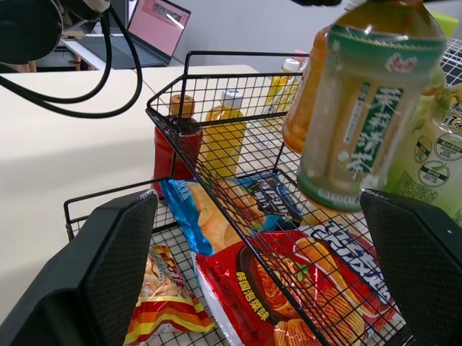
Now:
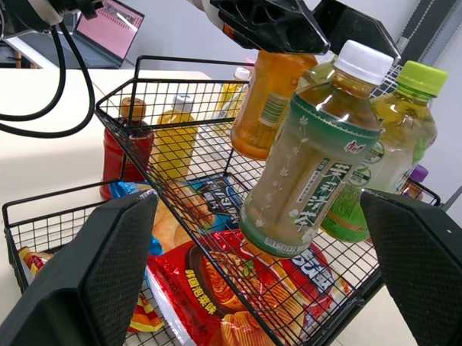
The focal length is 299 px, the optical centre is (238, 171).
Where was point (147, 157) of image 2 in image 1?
[196, 154]
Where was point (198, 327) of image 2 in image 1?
[250, 332]
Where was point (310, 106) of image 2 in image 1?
moved
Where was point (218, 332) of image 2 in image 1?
[271, 339]
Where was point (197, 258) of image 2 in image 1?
[248, 260]
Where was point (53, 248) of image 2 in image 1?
hidden
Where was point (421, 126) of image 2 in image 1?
out of view
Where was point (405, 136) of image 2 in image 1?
out of view
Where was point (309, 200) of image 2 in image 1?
moved
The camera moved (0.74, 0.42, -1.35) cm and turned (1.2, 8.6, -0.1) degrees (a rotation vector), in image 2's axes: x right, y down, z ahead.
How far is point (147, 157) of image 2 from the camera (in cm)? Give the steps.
Match in image 1: (196, 154)
Lens distortion: small
Corrected for the turn = (196, 154) rotated by (-1.2, -8.6, 0.1) degrees = (149, 160)
Parallax in y = 160 - 157 = 3 px, too small to triangulate
Depth ≈ 38.2 cm
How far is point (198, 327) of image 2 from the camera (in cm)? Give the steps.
Match in image 1: (250, 332)
Lens distortion: small
Corrected for the turn = (250, 332) rotated by (-1.2, -8.6, 0.1) degrees = (205, 341)
Parallax in y = 341 - 327 = 14 px
Pixels from centre = 341 - 171 = 170 px
Depth = (focal length * move down - pixels from centre * move ahead) / parallax = (299 * 0.42 - 170 * (-1.35)) / 14 = (125.58 - (-229.5)) / 14 = 355.08 / 14 = 25.4 cm
